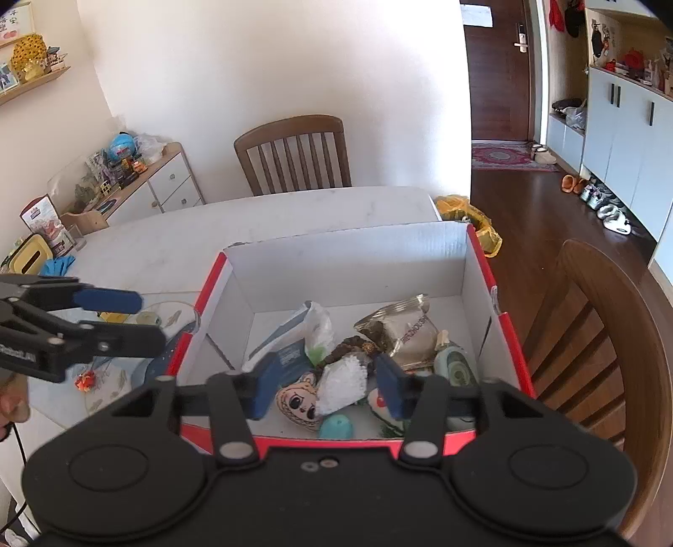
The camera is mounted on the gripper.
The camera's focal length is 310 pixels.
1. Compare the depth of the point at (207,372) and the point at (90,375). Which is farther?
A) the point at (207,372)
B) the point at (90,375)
B
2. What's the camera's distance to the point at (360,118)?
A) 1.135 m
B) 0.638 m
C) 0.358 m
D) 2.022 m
A
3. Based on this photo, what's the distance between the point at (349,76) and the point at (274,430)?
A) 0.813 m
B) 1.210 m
B
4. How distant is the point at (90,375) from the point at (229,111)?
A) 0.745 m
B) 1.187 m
B
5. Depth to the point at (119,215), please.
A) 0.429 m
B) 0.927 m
B
